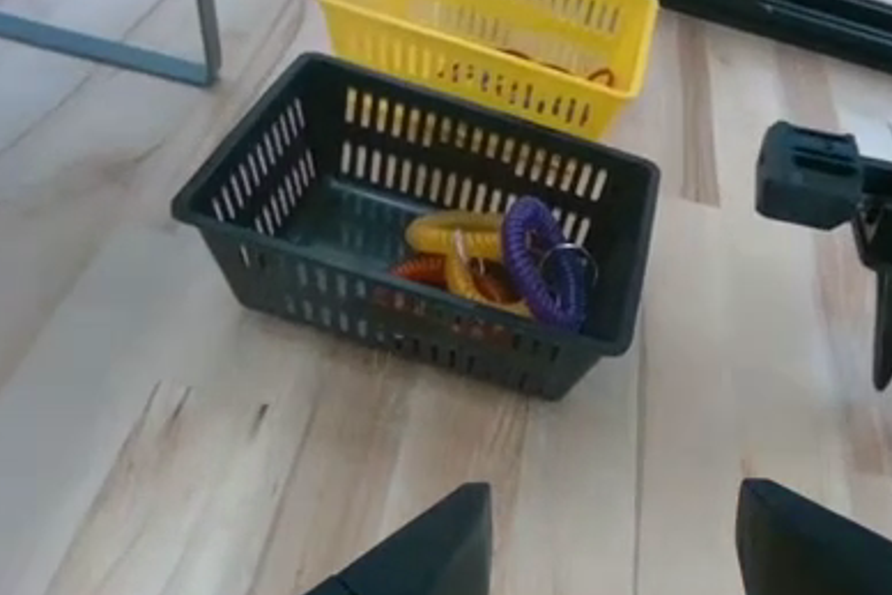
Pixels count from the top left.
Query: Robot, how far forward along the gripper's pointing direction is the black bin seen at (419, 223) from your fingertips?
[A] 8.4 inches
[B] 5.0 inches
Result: A
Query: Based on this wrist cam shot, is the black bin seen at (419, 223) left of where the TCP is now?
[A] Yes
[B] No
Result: A
